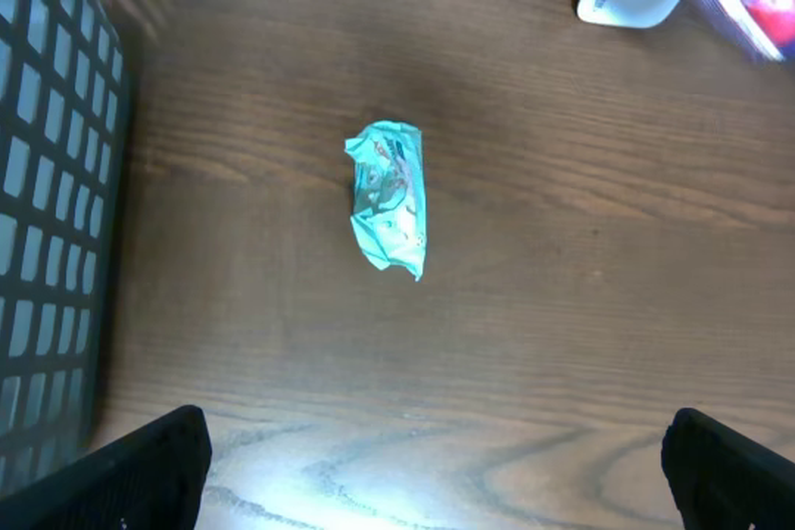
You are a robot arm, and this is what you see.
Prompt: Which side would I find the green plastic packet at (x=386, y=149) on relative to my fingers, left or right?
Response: left

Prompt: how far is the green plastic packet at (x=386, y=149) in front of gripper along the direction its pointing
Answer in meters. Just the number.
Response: 0.281

